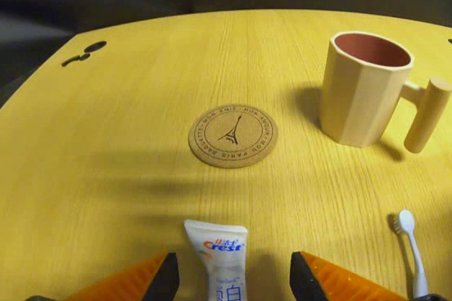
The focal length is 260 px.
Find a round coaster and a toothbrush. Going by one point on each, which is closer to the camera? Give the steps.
Round coaster: at (232, 132), depth ≈ 27.0 cm
Toothbrush: at (404, 222), depth ≈ 17.2 cm
Comparison: 17.2 < 27.0
Closer to the camera: toothbrush
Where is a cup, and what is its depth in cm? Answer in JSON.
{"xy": [368, 81], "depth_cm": 18.7}
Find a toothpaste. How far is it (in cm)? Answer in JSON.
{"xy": [219, 240], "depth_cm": 18.0}
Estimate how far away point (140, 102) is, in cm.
32.2
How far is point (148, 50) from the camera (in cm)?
42.8
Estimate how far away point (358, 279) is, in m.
0.10
